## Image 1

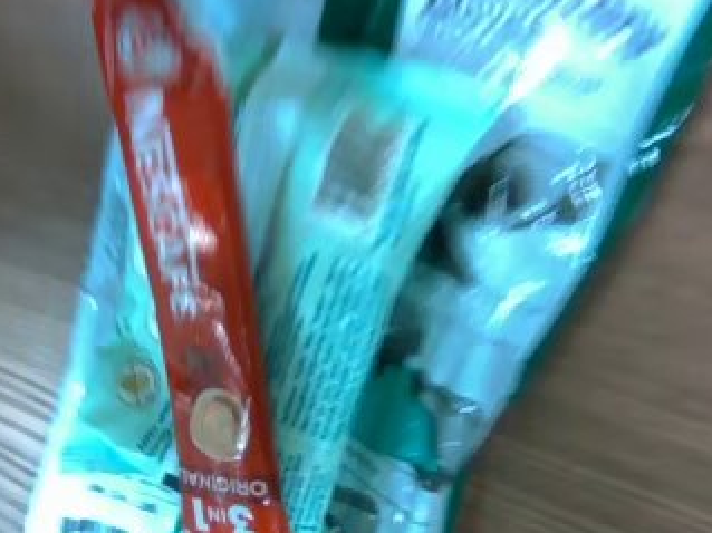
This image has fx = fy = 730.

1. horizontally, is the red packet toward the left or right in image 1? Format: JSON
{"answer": "left"}
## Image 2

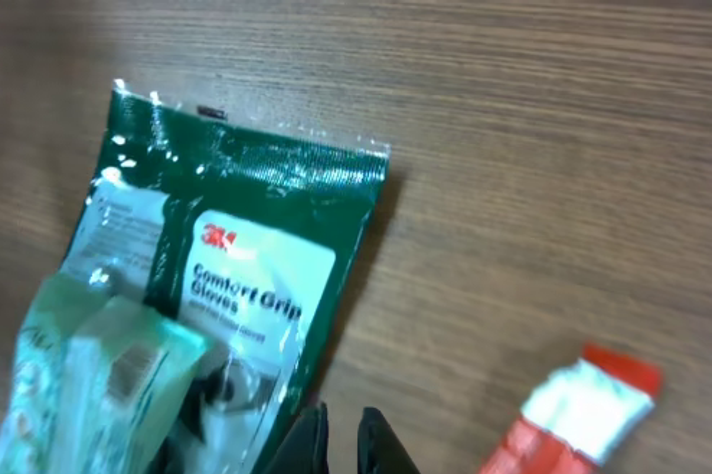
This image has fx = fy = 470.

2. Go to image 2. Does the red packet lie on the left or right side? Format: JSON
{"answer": "right"}
